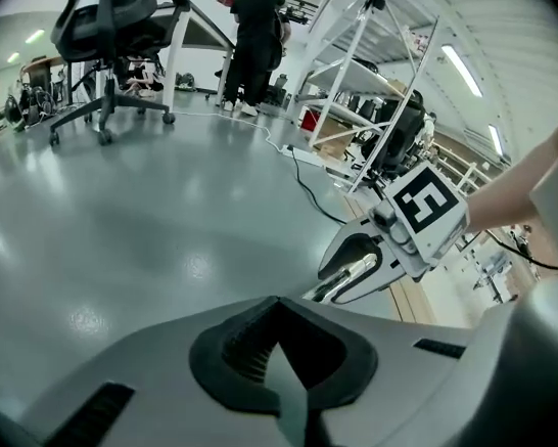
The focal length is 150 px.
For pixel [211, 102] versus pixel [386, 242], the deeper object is pixel [211, 102].
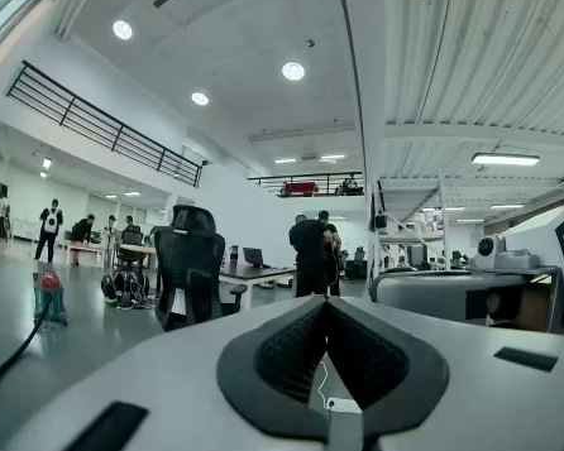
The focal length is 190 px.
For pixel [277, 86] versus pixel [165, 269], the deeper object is pixel [277, 86].
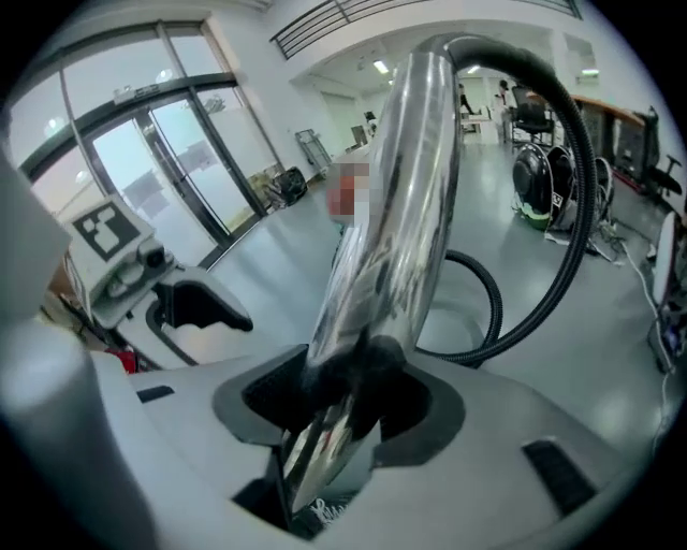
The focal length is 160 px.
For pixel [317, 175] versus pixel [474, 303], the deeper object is pixel [317, 175].
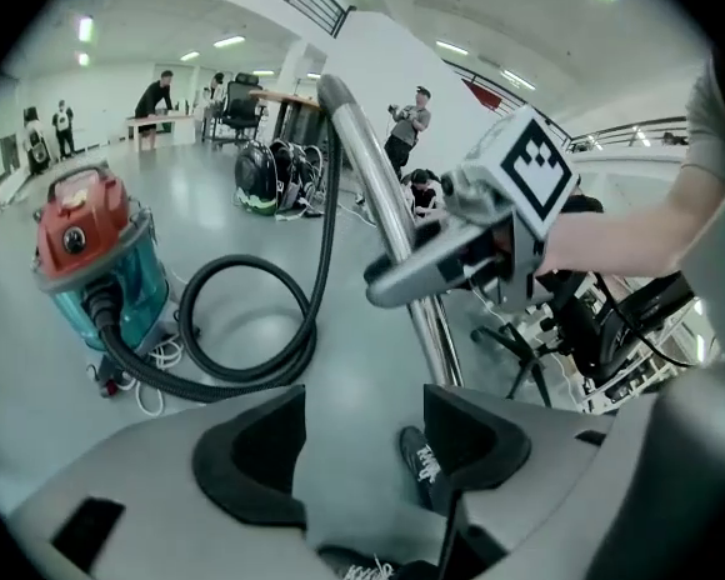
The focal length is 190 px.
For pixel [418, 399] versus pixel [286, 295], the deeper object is pixel [286, 295].
